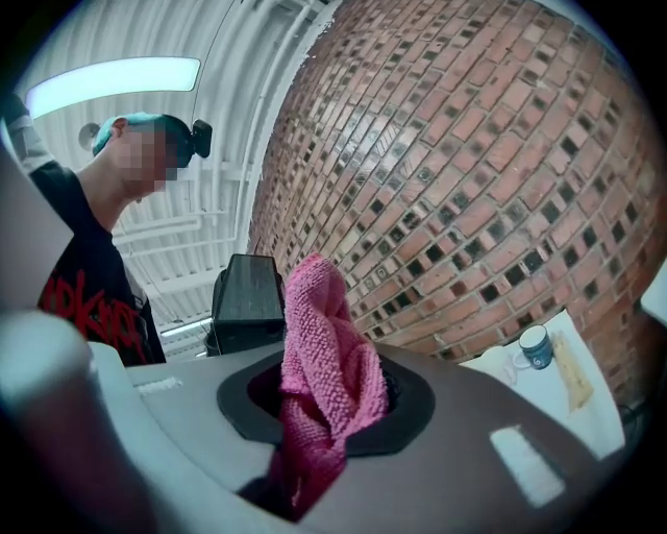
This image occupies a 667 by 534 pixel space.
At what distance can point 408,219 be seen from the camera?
463 mm

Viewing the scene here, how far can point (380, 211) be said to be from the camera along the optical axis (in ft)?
1.723

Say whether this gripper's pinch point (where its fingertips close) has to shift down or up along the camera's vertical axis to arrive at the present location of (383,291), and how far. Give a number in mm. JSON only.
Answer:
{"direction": "down", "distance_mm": 61}

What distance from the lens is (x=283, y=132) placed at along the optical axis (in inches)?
33.92

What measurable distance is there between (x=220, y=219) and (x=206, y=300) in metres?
2.380

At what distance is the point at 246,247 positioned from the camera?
1874 mm

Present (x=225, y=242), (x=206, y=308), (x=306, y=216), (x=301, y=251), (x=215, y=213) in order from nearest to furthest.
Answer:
1. (x=306, y=216)
2. (x=301, y=251)
3. (x=215, y=213)
4. (x=225, y=242)
5. (x=206, y=308)

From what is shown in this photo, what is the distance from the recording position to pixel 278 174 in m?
0.987

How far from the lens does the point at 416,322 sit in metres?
0.499

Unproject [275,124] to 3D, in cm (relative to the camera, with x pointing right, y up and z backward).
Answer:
(-41.1, 102.0, -92.0)

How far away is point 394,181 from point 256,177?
4.258 ft

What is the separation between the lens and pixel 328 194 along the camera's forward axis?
0.690 meters

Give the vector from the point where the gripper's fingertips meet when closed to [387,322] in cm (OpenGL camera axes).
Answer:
(23.3, -19.3, -48.4)

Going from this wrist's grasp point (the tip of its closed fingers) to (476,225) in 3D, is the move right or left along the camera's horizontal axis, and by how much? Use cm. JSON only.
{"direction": "right", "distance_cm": 39.3}

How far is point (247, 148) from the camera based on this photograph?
3.295ft

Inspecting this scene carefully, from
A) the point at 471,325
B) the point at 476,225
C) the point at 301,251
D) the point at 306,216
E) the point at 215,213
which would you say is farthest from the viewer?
the point at 215,213

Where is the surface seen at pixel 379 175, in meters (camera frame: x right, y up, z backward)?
(0.170, 0.299, -0.497)

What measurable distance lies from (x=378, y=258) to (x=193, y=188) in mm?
1972

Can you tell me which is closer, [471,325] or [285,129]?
[471,325]

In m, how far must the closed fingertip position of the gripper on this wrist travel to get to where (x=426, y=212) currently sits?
0.471

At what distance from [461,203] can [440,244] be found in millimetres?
129

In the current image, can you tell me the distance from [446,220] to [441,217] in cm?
1.7

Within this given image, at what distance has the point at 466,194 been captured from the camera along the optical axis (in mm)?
326

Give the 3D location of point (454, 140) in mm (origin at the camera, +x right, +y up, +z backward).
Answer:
(342, 335, -303)

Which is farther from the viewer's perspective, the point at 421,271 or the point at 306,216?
the point at 306,216

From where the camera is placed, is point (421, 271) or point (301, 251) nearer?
point (421, 271)

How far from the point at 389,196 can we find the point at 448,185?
0.625 feet
